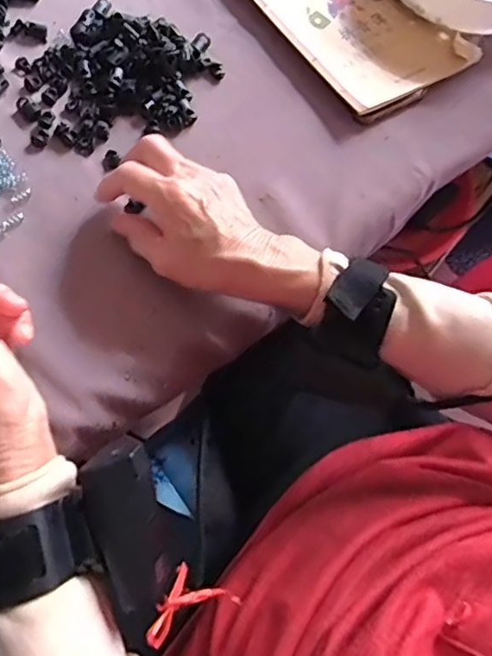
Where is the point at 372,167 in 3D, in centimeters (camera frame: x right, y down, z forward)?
(10.0, -13.1, 45.5)

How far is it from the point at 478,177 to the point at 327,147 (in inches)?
13.11

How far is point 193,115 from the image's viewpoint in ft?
1.42

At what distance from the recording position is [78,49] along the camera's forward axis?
16.68 inches

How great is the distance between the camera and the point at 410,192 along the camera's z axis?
1.500ft

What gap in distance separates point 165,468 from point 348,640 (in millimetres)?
238

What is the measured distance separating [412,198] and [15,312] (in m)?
0.31

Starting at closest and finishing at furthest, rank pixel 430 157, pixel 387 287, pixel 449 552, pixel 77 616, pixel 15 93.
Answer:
1. pixel 77 616
2. pixel 449 552
3. pixel 387 287
4. pixel 15 93
5. pixel 430 157

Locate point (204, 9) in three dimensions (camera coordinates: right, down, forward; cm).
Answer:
(-3.6, -29.6, 47.5)

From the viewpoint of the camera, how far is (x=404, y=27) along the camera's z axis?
19.69 inches

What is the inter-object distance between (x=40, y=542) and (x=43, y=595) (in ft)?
0.07

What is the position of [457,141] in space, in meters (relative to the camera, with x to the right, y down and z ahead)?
(0.178, -0.162, 0.491)

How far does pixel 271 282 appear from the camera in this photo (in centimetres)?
35.2

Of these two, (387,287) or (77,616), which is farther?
(387,287)

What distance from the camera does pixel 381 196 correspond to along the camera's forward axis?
45.0 centimetres

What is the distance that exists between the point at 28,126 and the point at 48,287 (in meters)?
0.14

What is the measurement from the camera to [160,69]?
42.3 cm

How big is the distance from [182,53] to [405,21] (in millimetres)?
218

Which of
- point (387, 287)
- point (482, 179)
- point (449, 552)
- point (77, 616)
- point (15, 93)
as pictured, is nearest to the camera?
point (77, 616)

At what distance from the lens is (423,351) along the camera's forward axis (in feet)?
1.18

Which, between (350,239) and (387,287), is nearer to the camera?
(387,287)

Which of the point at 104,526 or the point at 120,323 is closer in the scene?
the point at 104,526

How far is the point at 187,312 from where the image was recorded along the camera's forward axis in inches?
15.11
